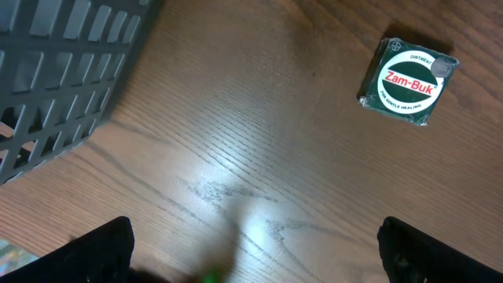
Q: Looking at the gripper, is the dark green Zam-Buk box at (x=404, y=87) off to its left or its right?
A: Right
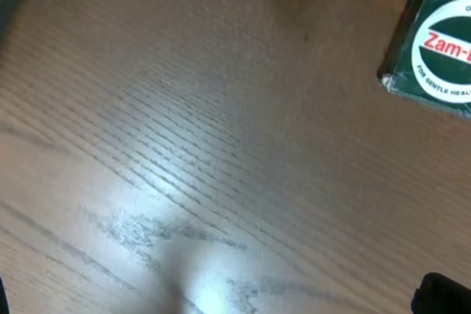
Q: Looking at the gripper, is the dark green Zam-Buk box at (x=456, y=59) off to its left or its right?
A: Right
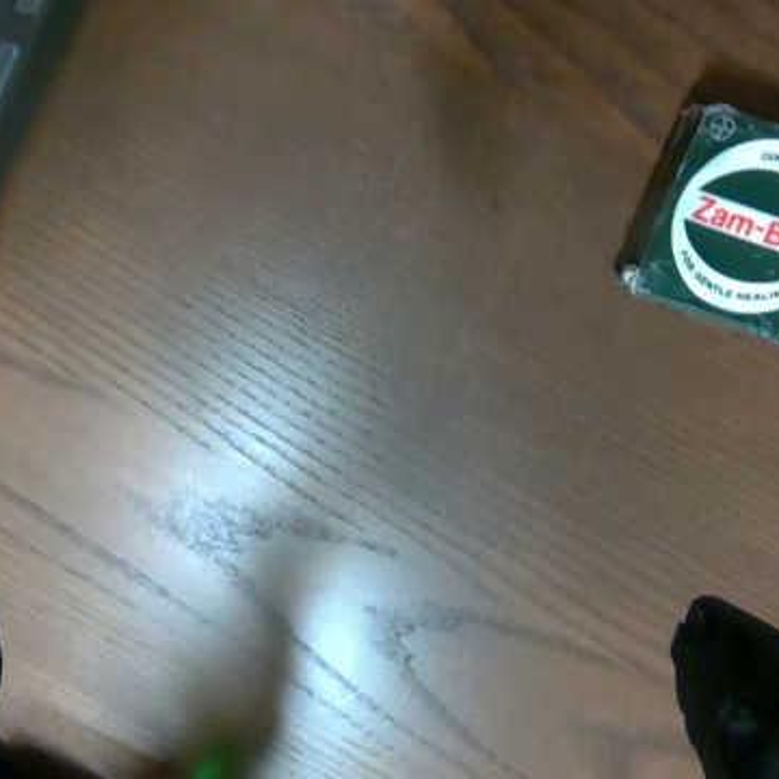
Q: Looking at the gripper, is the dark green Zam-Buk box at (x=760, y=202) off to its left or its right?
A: Right
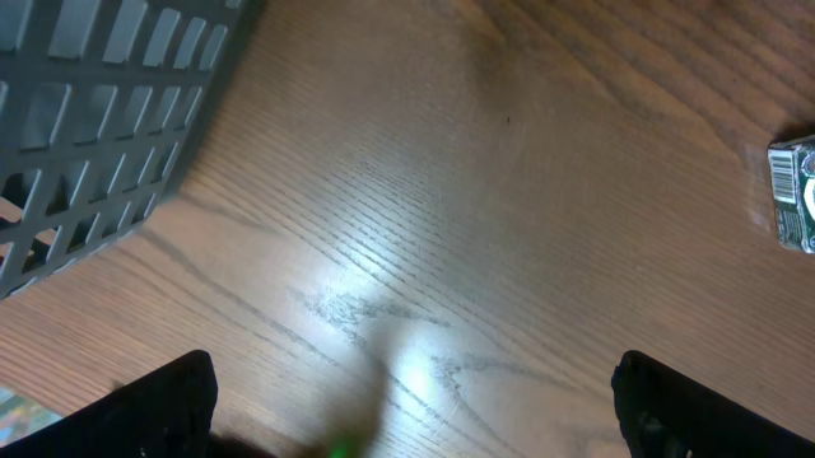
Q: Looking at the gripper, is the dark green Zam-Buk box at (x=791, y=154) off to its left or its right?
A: Right
